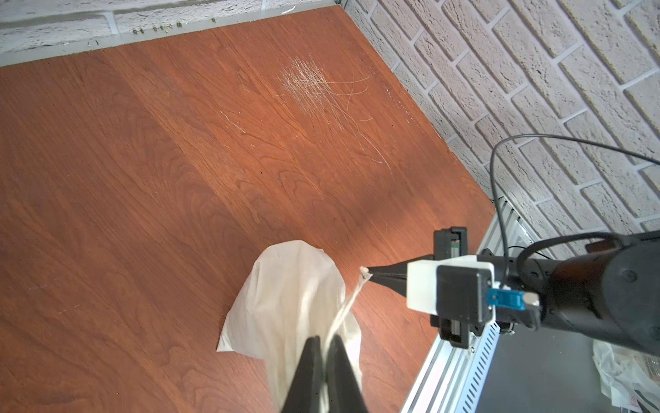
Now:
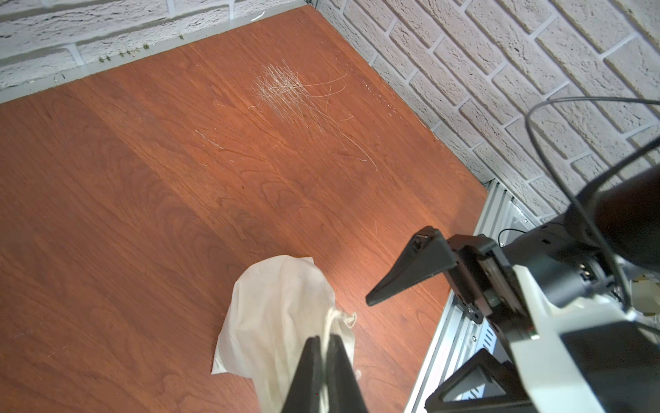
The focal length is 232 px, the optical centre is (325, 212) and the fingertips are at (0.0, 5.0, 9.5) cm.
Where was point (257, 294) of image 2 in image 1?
[274, 276]
